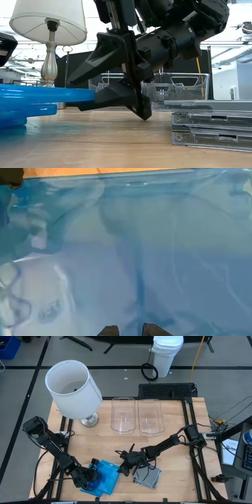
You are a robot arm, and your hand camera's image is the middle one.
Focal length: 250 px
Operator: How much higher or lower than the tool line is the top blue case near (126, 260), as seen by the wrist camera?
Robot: up: 1.9 cm
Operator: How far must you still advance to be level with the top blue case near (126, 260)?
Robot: about 4.8 cm
